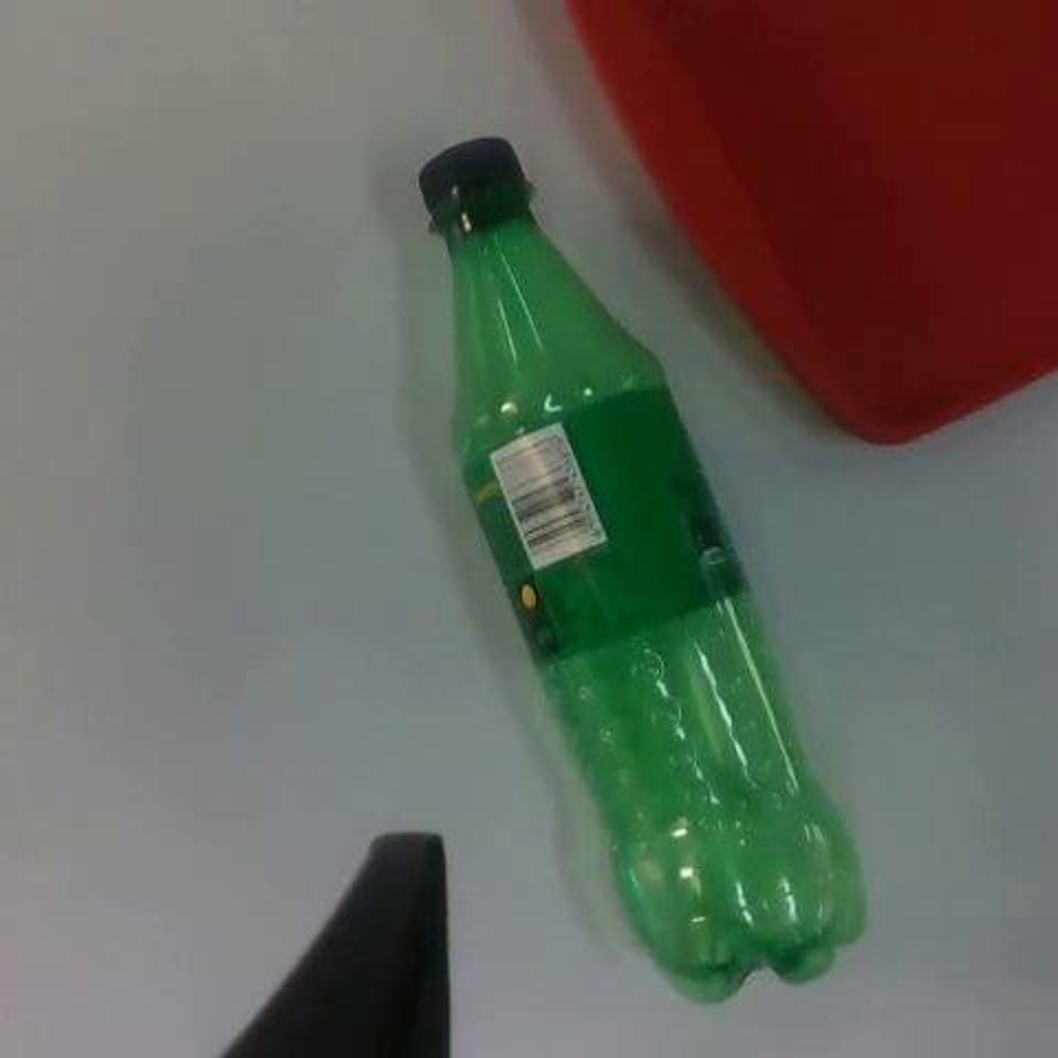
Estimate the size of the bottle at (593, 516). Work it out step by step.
Physical size: about 24.0 cm
Endpoints: (447, 152), (778, 974)
Size in the image = sqrt((778 - 447)^2 + (974 - 152)^2) = 886 px
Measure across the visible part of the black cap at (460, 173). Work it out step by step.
Physical size: about 2.9 cm
Endpoints: (419, 186), (516, 157)
Size in the image = sqrt((516 - 419)^2 + (186 - 157)^2) = 101 px
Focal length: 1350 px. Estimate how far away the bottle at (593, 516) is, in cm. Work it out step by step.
Distance from the camera = focal length * physical size / size in the image = 1350 * 24.0 / 886 = 36.6 cm
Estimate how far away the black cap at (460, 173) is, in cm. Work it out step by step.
Distance from the camera = focal length * physical size / size in the image = 1350 * 2.9 / 101 = 38.8 cm
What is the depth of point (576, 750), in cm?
36.9
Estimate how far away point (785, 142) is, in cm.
44.3
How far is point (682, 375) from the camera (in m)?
0.422
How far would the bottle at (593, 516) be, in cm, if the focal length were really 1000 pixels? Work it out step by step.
Distance from the camera = focal length * physical size / size in the image = 1000 * 24.0 / 886 = 27.1 cm
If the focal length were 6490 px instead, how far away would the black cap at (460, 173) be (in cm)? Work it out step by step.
Distance from the camera = focal length * physical size / size in the image = 6490 * 2.9 / 101 = 186.3 cm
